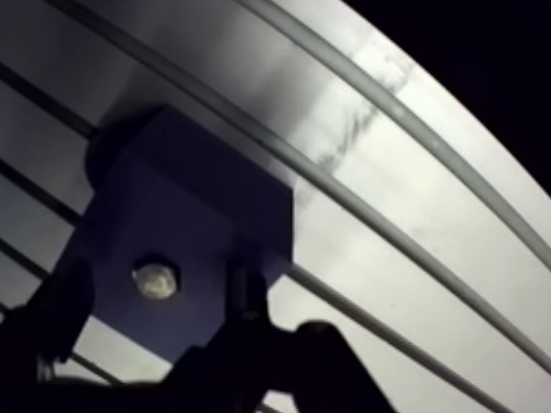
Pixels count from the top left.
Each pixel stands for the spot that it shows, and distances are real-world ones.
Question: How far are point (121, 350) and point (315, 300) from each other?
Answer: around 13.1 centimetres

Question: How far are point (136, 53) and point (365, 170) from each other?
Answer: around 12.6 centimetres

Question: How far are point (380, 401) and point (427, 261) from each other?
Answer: around 17.5 centimetres

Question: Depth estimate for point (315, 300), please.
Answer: around 26.7 centimetres

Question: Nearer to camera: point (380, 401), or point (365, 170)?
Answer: point (380, 401)

